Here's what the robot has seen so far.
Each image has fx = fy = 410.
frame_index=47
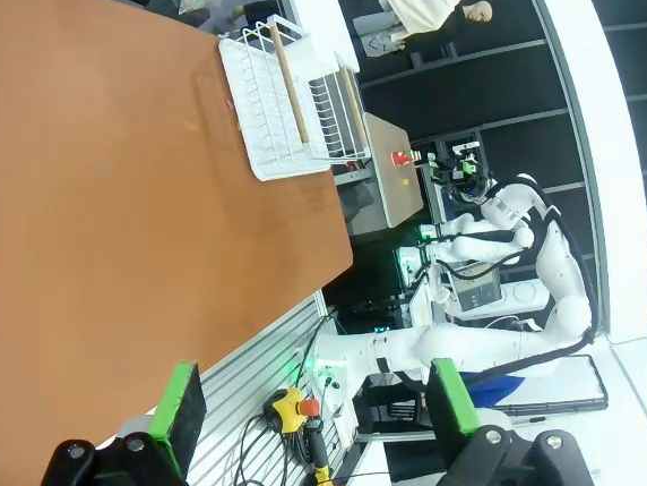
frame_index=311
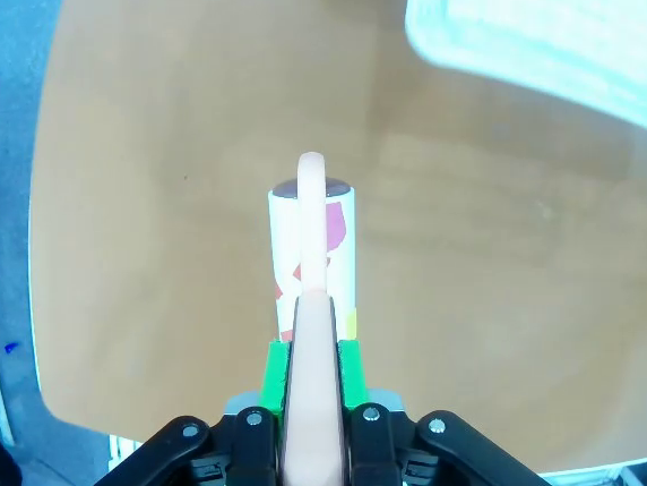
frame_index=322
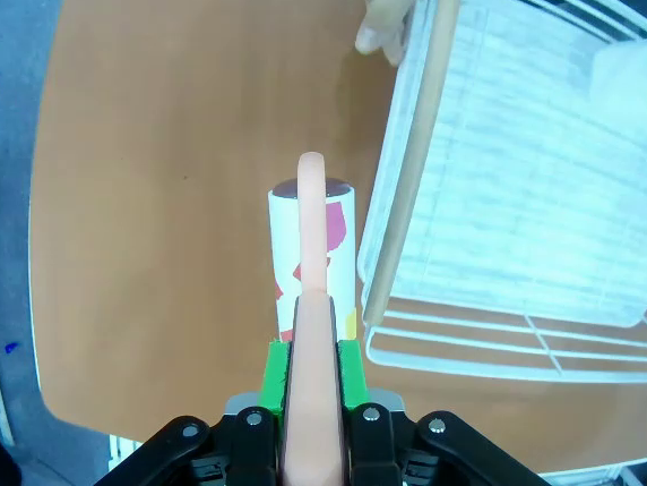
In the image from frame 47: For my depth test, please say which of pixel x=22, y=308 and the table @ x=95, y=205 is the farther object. the table @ x=95, y=205
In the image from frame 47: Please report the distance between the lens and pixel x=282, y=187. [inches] approximately 35.1 inches
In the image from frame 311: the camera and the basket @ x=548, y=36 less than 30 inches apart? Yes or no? yes
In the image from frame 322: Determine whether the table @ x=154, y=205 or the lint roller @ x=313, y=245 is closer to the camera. the lint roller
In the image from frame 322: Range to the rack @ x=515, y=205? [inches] approximately 15.3 inches
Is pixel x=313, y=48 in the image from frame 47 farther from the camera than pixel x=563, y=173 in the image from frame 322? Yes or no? yes
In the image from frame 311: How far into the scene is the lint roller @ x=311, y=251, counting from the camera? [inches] approximately 5.8 inches
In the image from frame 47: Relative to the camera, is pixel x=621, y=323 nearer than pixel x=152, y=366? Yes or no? no
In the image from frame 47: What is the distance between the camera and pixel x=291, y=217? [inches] approximately 35.8 inches
